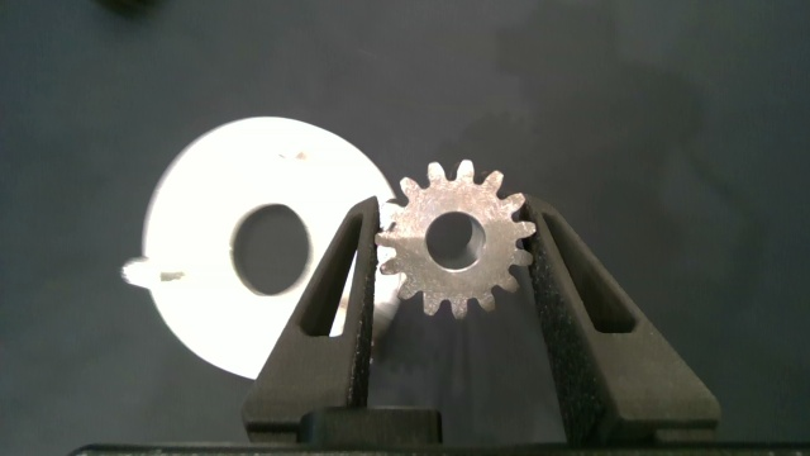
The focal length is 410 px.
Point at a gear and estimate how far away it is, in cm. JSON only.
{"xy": [457, 285], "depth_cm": 10.7}
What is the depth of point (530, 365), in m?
0.207
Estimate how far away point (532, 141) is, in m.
0.206
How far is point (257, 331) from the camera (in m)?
0.217
